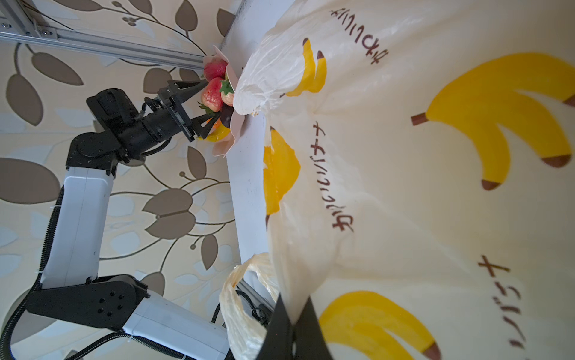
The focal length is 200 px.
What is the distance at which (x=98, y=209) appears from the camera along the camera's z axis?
1.146 ft

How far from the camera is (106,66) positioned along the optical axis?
2.038 ft

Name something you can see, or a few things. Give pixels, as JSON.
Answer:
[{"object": "plastic bag", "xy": [404, 155]}]

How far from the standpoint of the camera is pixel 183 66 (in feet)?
2.428

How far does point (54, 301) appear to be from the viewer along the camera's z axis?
0.299 meters

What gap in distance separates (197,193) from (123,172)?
22.2 cm

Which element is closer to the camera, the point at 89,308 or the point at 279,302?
the point at 279,302

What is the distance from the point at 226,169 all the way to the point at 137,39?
46.6cm

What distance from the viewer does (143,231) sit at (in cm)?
63.9

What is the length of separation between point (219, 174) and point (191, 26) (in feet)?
1.485

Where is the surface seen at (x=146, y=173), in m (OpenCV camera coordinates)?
(-0.468, -0.010, 0.654)

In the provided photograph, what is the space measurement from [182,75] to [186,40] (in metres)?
0.138

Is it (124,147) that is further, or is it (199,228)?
(199,228)

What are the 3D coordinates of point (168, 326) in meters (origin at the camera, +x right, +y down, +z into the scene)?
(-0.216, 0.247, 0.356)

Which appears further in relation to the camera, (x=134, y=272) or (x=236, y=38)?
(x=134, y=272)

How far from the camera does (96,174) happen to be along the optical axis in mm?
352

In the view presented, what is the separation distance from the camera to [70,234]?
0.329 metres

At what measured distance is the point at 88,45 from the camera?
0.581 m
